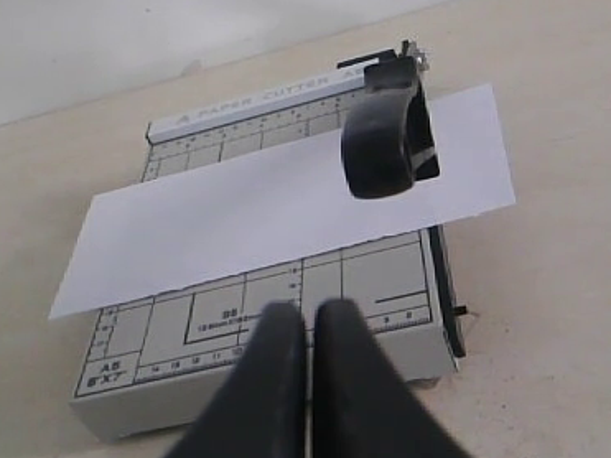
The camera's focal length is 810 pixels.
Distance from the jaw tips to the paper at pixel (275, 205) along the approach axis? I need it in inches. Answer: The gripper's remaining advance to be level with the paper at pixel (275, 205) is 11.9 inches.
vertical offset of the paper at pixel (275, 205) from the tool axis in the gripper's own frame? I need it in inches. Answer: The gripper's vertical error to the paper at pixel (275, 205), expressed in its own frame, is 4.6 inches down.
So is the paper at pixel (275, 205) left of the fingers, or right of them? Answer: The lateral correction needed for the paper at pixel (275, 205) is to the left.
